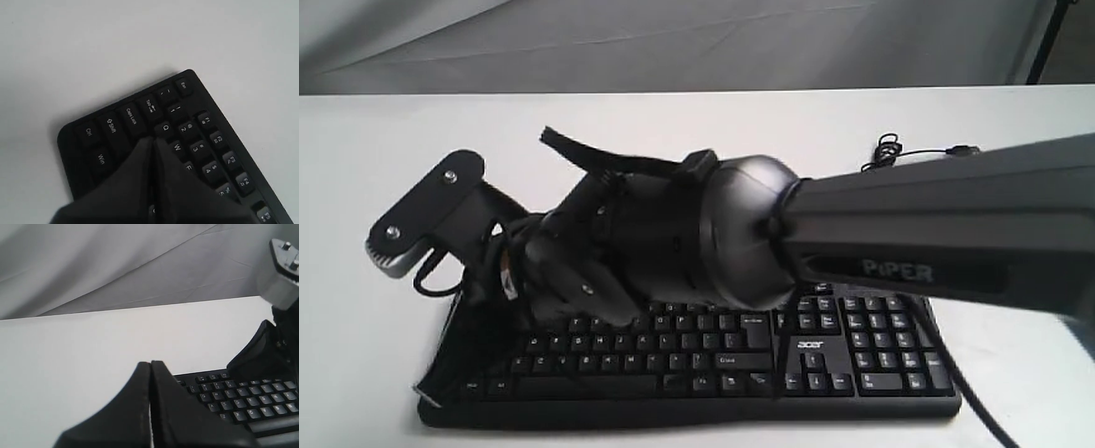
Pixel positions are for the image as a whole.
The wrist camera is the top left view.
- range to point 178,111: 206mm.
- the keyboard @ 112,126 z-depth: 195mm.
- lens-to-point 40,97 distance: 217mm.
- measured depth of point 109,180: 75mm.
